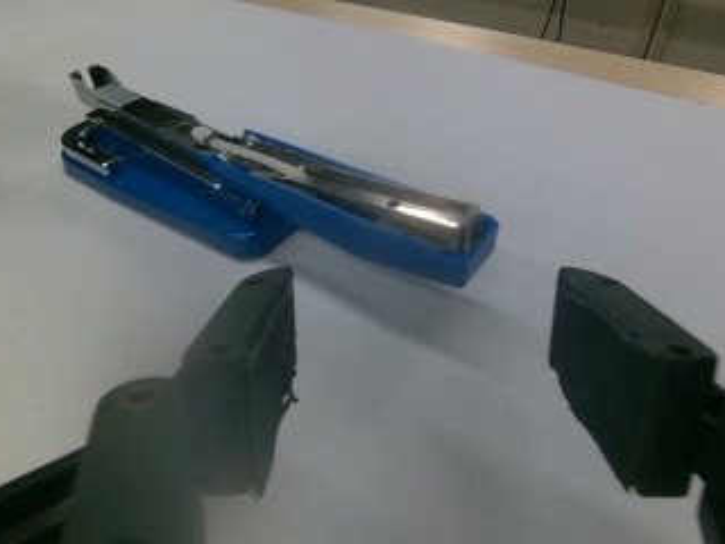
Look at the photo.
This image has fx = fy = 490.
camera distance: the spot at pixel (10, 134) less than the spot at pixel (408, 316)?
(1) No
(2) Yes
1

camera distance: the spot at pixel (572, 427) less than the spot at pixel (261, 180)?
(1) Yes
(2) No
1

camera distance: the spot at pixel (44, 221) less than the spot at pixel (257, 200)?
(1) Yes
(2) No
2

what depth is the spot at pixel (268, 39) at
(1) 35.7 cm
(2) 158.1 cm
(3) 75.2 cm
1

distance from the spot at pixel (268, 39) to the spot at pixel (10, 134)?
(1) 17.6 cm
(2) 10.7 cm
(3) 6.5 cm
(4) 29.0 cm
1

How far is it from the spot at pixel (408, 316) over to the spot at pixel (261, 180)?
(1) 3.9 cm
(2) 2.1 cm
(3) 7.1 cm
(4) 12.9 cm
3

